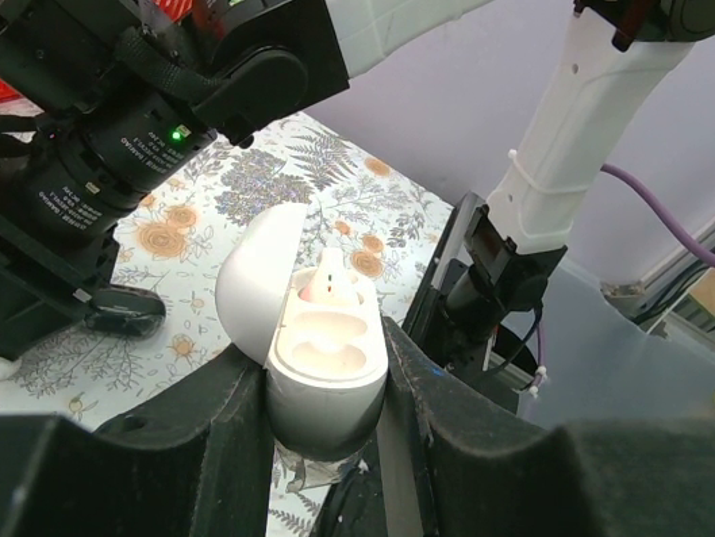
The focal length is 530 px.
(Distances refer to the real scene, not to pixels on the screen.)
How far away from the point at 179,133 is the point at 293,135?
46.1cm

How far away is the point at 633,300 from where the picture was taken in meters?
0.782

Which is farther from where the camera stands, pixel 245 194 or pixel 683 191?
pixel 683 191

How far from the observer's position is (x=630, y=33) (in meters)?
0.325

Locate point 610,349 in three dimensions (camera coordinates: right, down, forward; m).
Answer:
(0.324, 0.104, 0.695)

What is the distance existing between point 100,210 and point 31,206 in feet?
0.114

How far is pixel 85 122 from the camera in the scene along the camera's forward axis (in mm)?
260

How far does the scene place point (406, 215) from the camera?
69.7 cm

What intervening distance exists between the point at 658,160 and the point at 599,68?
1.390 ft

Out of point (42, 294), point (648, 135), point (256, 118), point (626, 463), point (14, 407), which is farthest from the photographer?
point (648, 135)

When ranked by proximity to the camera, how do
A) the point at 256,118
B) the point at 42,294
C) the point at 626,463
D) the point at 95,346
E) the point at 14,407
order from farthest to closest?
the point at 95,346 → the point at 14,407 → the point at 42,294 → the point at 256,118 → the point at 626,463

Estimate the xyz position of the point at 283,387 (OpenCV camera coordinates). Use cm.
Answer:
(-1.3, 2.1, 9.2)

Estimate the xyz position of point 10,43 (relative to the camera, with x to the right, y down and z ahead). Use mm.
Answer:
(-145, -94, 211)

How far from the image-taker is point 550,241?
472 millimetres

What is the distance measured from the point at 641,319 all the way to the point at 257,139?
0.595m

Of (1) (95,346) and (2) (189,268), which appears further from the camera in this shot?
(2) (189,268)

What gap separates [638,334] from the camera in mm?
757

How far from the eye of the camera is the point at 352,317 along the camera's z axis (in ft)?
0.375

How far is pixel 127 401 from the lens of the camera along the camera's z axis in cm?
36.1

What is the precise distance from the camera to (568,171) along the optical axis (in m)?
0.415

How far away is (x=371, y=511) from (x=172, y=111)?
0.241 metres

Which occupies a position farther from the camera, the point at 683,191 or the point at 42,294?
the point at 683,191

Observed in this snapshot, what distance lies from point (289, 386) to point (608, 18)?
0.344 metres
